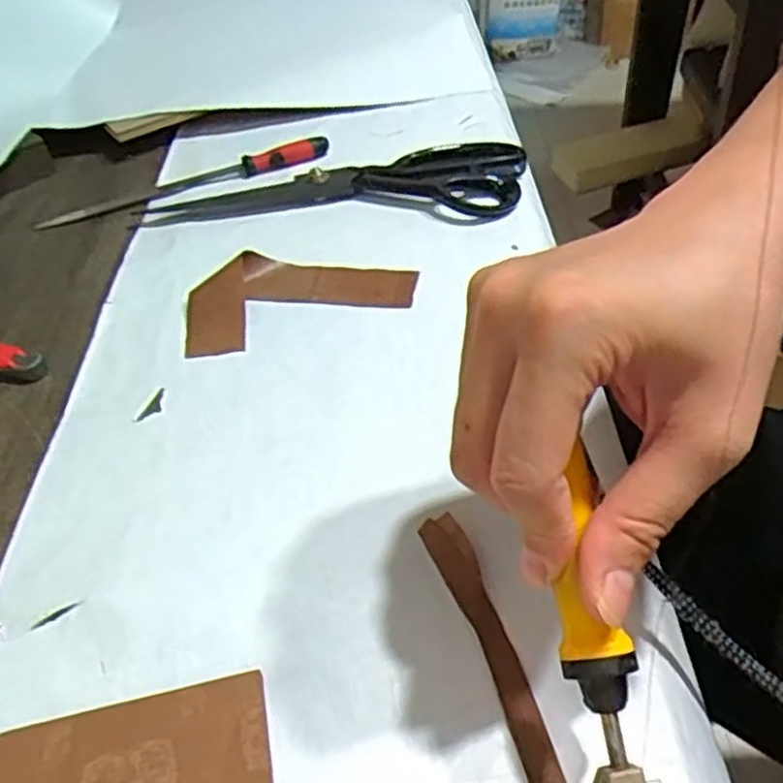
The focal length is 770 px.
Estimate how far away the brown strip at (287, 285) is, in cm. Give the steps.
Edges: (184, 335), (418, 273)
True size across the view ≈ 13.2 cm
Size in pixels = √((418 − 184)² + (335 − 273)²) = 242 px
Distance = focal length × true size / size in pixels = 770 × 13.2 / 242 = 42.0 cm
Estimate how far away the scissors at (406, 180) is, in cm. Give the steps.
Edges: (138, 212), (518, 205)
True size across the view ≈ 24.6 cm
Size in pixels = √((518 − 138)² + (212 − 205)²) = 380 px
Distance = focal length × true size / size in pixels = 770 × 24.6 / 380 = 49.8 cm
